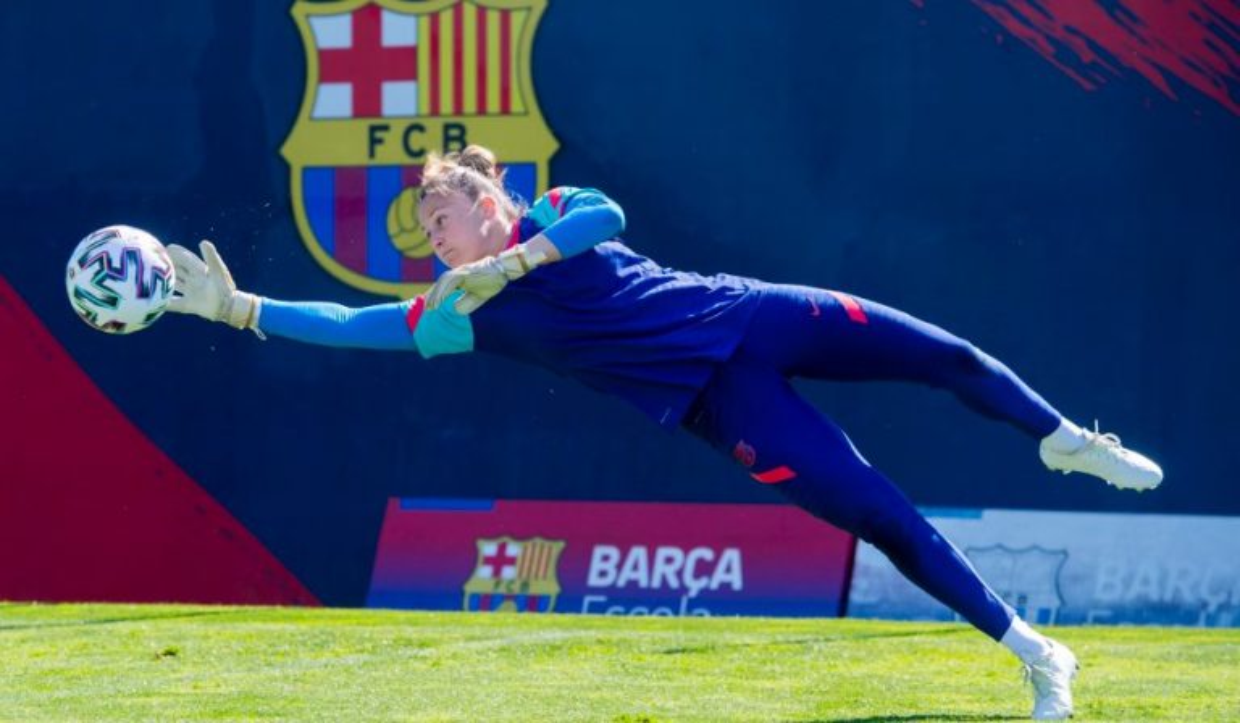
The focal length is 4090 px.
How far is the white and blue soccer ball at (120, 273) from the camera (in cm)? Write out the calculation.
Edge pixels: (65, 279), (175, 280)
Physical span ≈ 28.3 cm
Span in the image = √((175 − 65)² + (280 − 279)²) = 110 px
Depth = focal length × physical span / span in the image = 4090 × 28.3 / 110 = 1052.2 cm
